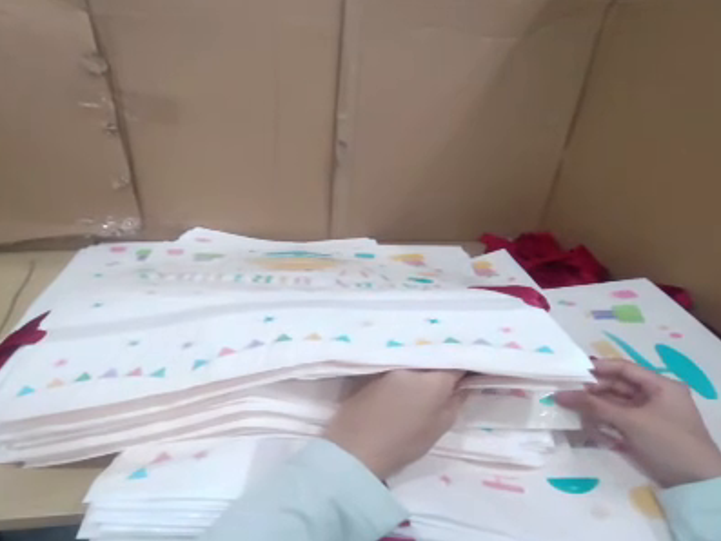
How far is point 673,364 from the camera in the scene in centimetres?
52.3

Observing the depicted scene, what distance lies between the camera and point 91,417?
1.181ft

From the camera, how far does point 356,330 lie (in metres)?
0.388

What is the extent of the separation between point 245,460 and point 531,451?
195mm

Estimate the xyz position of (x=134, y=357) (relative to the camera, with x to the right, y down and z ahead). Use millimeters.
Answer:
(-159, 82, 391)

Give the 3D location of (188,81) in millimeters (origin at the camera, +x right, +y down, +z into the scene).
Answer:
(-216, -310, 723)

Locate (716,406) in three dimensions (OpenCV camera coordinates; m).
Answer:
(0.282, 0.144, 0.463)

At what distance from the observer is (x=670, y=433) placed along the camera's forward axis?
364 millimetres

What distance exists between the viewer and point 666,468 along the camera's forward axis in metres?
0.363

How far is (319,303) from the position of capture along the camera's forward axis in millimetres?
437

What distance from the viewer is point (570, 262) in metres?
0.771

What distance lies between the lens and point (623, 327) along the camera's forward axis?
0.589 meters

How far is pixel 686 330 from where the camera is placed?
577 millimetres

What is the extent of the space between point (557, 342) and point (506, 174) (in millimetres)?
556

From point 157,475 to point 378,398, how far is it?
0.146m

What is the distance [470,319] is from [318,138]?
492 millimetres
